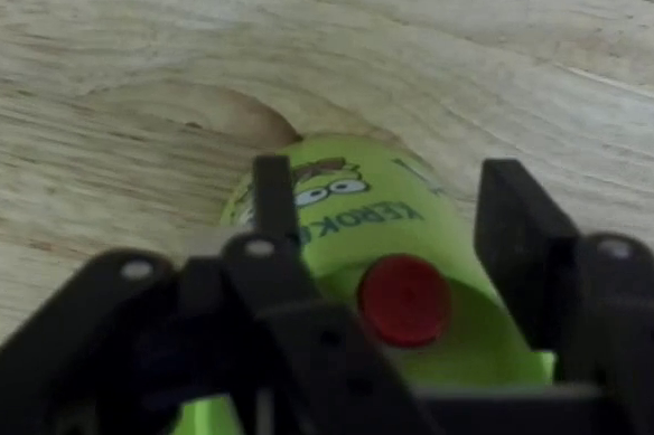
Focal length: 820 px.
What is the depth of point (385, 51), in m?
0.264
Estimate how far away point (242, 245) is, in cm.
12.7
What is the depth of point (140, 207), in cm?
28.0
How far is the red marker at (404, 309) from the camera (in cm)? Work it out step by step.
True span ≈ 1.8 cm
Endpoints: (404, 254), (404, 348)
Apparent span = 348 − 254 = 94 px
Distance from the camera = focal length × true span / apparent span = 820 × 1.8 / 94 = 15.7 cm
